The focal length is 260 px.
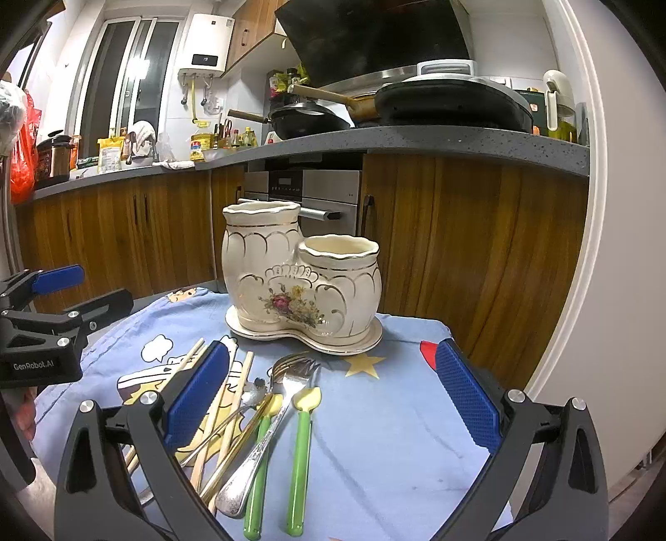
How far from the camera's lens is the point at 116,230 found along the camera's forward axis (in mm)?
948

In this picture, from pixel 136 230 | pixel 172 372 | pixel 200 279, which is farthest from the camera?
pixel 200 279

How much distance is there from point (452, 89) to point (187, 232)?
136.6cm

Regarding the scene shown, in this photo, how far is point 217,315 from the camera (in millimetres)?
326

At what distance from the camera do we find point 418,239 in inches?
17.52

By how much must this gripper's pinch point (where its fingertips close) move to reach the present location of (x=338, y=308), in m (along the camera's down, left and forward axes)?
(-0.004, -0.006, 0.102)

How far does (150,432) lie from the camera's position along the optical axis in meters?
0.05

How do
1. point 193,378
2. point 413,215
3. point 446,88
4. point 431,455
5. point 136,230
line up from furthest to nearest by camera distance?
point 136,230, point 413,215, point 446,88, point 431,455, point 193,378

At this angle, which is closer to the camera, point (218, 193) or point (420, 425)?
point (420, 425)

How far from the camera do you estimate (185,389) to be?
0.07 m

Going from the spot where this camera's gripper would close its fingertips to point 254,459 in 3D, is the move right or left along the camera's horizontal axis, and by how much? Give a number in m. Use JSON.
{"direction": "left", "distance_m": 0.055}

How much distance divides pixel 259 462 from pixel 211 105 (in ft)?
6.86

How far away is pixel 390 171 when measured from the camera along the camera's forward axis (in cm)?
45.6

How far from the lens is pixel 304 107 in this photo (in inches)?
36.06

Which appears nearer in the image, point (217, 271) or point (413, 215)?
point (413, 215)

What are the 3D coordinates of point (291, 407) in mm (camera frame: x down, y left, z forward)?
(118, 33, 200)

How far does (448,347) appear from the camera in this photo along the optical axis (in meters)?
0.10

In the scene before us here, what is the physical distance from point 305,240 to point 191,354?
0.18m

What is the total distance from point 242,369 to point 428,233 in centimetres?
36.5

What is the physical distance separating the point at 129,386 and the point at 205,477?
132 mm

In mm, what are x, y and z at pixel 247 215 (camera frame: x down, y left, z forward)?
(-53, 76, 225)

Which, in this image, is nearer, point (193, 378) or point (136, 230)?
point (193, 378)

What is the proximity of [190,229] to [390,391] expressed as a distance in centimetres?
136.2

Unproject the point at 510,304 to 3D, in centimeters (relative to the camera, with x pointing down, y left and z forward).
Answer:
(4.9, -28.7, 33.3)

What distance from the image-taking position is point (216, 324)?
0.30 meters

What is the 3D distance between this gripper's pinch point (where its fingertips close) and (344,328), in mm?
115

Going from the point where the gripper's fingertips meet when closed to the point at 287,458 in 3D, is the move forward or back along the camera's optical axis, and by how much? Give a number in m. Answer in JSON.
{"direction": "forward", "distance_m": 0.021}
